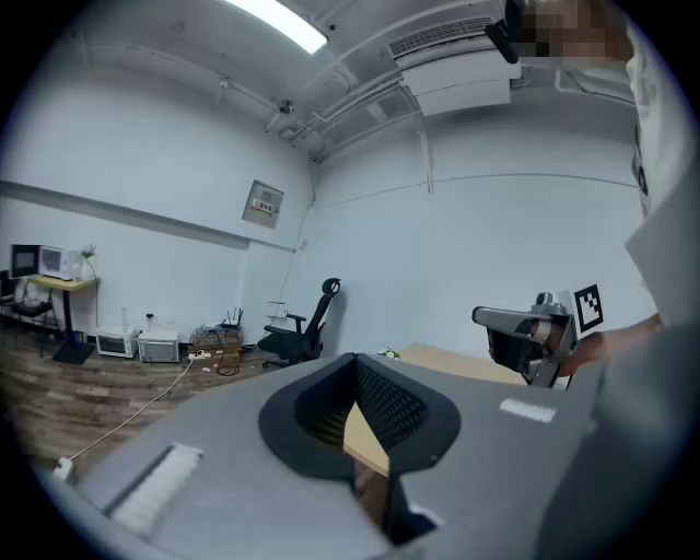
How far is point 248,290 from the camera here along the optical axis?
73.61 inches

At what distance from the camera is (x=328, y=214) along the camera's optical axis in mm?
2033

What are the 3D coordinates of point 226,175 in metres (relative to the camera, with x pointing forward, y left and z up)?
(1.435, 1.413, 1.168)

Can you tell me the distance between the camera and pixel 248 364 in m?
1.596

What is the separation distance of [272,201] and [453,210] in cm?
203.9

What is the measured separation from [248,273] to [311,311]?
2.978ft

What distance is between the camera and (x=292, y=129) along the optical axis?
1.656 meters

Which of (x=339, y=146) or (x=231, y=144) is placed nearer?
(x=231, y=144)

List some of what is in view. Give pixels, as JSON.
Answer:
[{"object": "plant", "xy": [388, 353]}]

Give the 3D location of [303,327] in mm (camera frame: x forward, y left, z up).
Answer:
(2034, 616, -640)

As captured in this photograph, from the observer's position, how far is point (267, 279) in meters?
2.026

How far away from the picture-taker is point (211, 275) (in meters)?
1.547

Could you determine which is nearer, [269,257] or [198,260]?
[198,260]

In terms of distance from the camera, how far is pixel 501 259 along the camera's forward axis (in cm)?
87.6

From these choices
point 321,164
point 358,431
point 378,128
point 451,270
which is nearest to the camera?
point 358,431

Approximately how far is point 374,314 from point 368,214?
99.9cm

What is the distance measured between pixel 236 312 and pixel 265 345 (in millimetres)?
810

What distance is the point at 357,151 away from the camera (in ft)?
6.135
